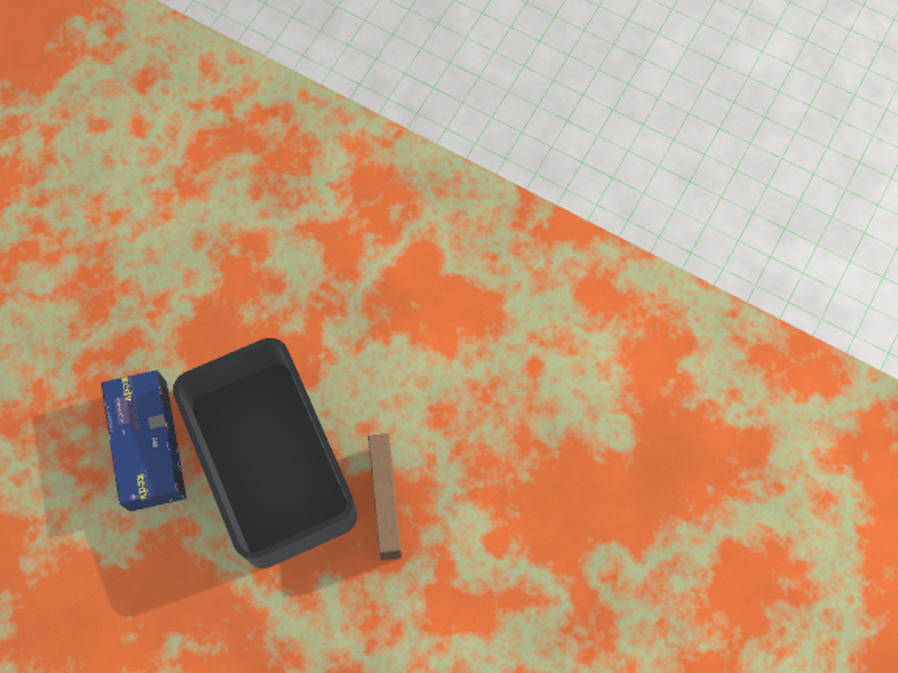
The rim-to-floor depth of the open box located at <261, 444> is 0.042 m.
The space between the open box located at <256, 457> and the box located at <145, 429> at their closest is 0.009 m.
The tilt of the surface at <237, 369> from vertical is 0 degrees.
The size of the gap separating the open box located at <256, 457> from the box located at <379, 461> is 0.011 m.
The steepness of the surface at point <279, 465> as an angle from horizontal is 0 degrees.
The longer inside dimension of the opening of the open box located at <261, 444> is 0.109 m.
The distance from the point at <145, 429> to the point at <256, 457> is 0.067 m.
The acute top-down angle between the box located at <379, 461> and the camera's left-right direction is 83 degrees.
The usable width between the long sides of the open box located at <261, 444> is 0.063 m.
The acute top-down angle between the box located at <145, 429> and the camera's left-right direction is 76 degrees.
